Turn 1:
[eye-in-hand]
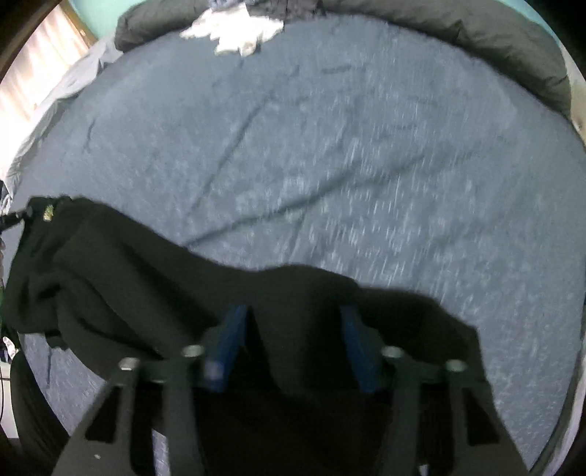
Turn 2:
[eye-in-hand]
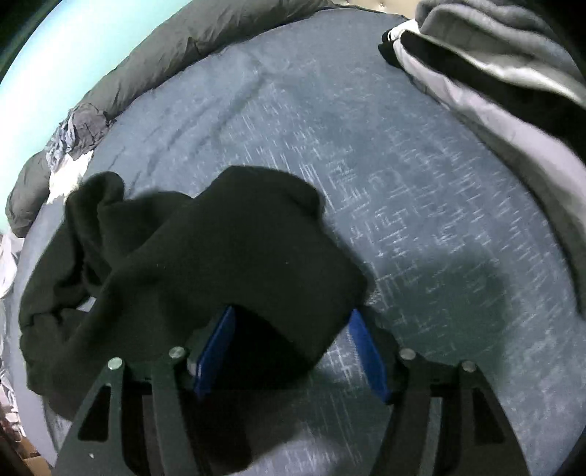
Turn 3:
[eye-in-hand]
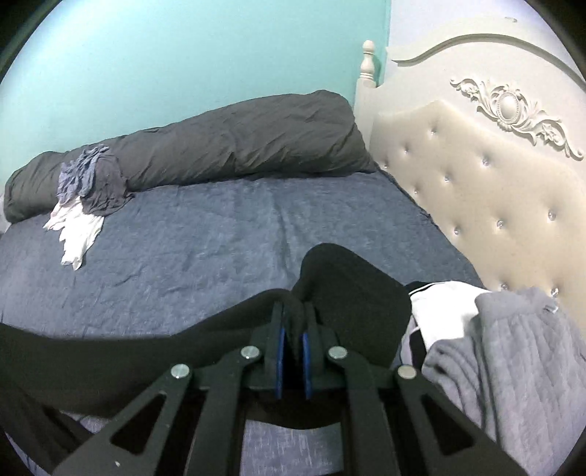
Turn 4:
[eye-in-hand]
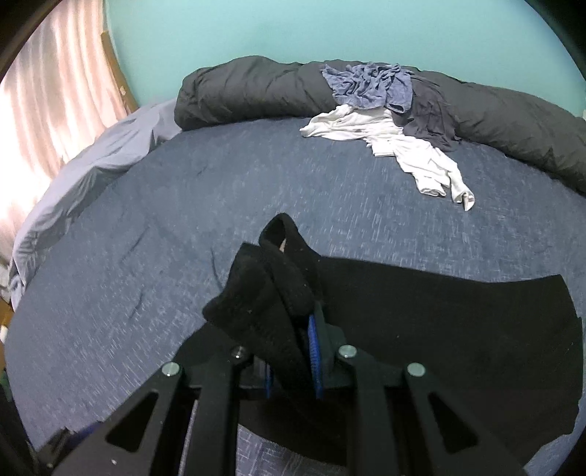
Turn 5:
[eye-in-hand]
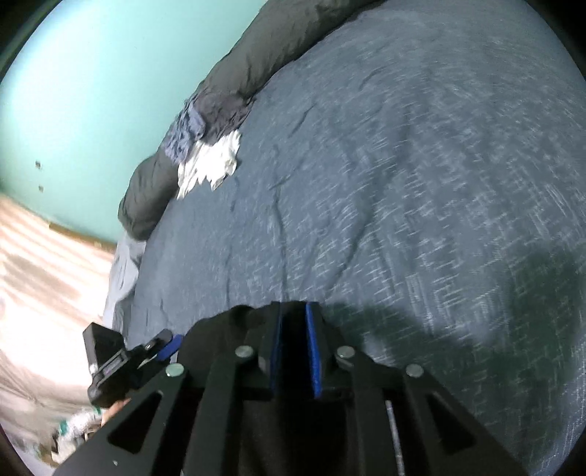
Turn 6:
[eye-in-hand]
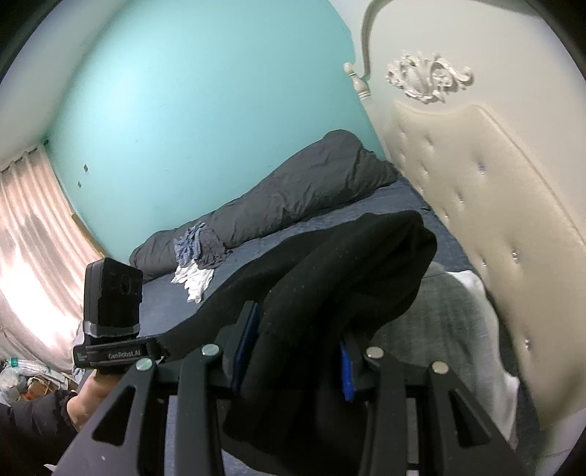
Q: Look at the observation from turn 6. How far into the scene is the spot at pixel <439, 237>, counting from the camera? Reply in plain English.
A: Somewhere near 0.486m.
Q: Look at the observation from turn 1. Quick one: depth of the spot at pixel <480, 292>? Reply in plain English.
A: Depth: 0.150m.
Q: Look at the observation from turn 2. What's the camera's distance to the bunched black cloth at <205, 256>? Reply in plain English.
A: Estimated at 0.124m.
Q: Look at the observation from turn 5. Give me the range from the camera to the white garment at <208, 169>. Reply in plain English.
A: About 0.589m.
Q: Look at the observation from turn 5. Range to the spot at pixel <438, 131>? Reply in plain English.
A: It's about 0.145m away.
